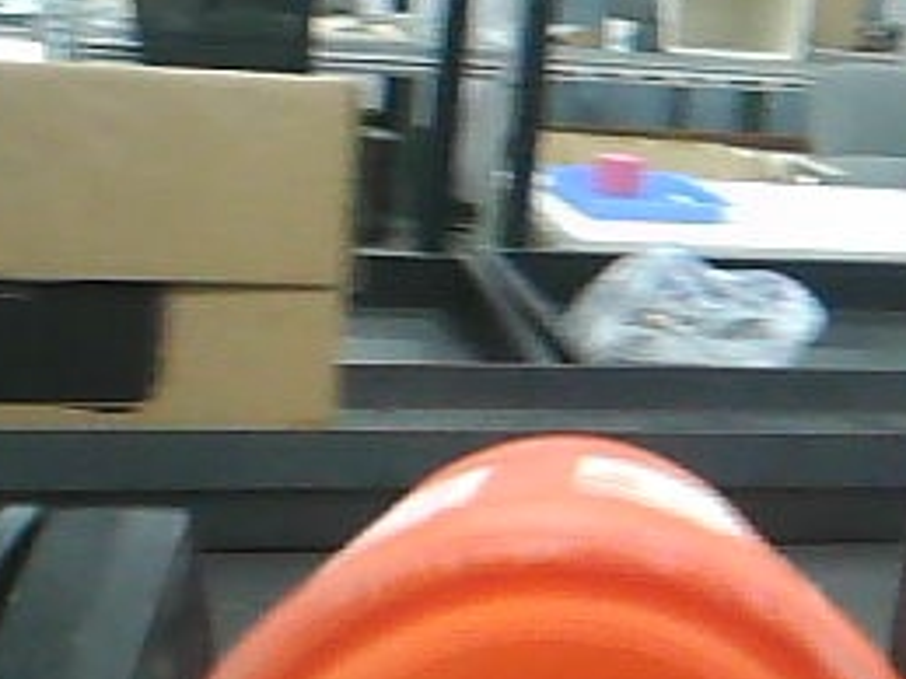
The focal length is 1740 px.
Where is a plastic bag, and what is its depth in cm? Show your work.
Position in the image: (659, 306)
Endpoints: (571, 308), (820, 308)
Size in pixels = 820 - 571 = 249 px
Actual size ≈ 26.6 cm
Depth = focal length × actual size / size in pixels = 1740 × 26.6 / 249 = 185.9 cm
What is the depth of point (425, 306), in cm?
194.4
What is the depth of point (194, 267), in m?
1.007
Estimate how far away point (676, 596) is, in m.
0.087
